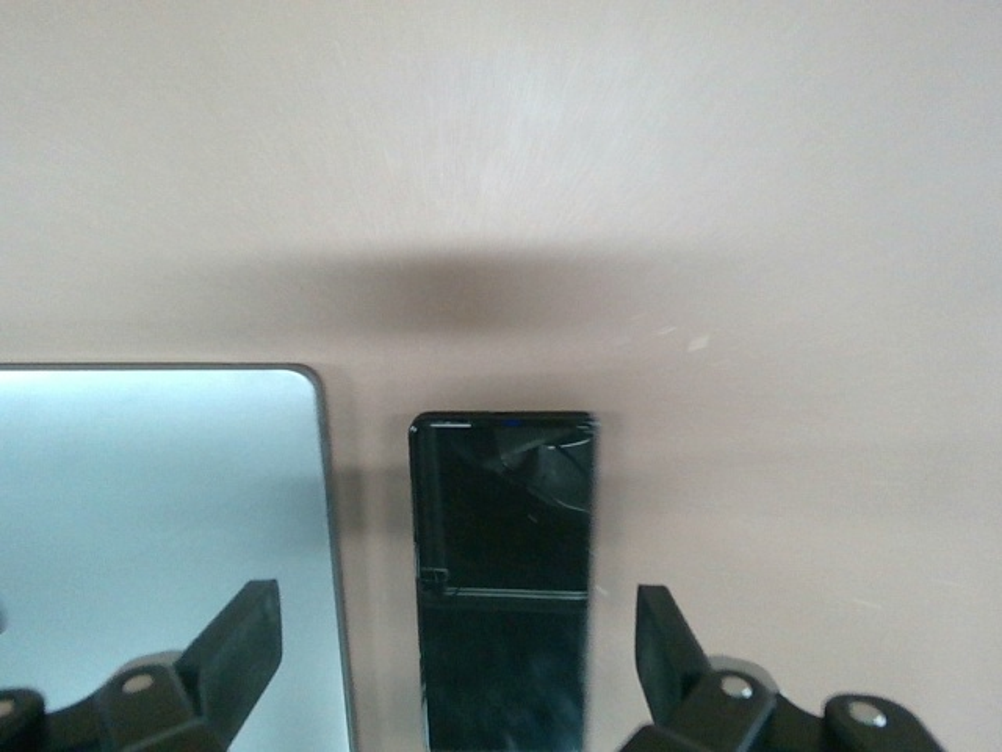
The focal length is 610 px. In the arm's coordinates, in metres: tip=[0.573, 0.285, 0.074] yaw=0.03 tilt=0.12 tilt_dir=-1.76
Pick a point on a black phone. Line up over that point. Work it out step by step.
Black phone: pixel (506, 566)
Going straight down, the gripper lands at: (479, 492)
Gap right in the picture ≈ 0.010 m
Gap up in the picture ≈ -0.032 m
Picture right, in the arm's axes = (cos(yaw), sin(yaw)) = (cos(0.03), sin(0.03)) = (1.000, 0.030)
Picture up, in the arm's axes = (-sin(yaw), cos(yaw)) = (-0.030, 1.000)
Move = gap right · picture right + gap up · picture up = 0.010 · (1.000, 0.030) + (-0.032) · (-0.030, 1.000) = (0.011, -0.032) m
Goal = tip + move = (0.573, 0.285) + (0.011, -0.032) = (0.584, 0.253) m
Distance to move = √(0.011² + (-0.032)²) = 0.034 m
Lined up before the move (within 0.02 m)? 0.034 ≥ 0.02, so no
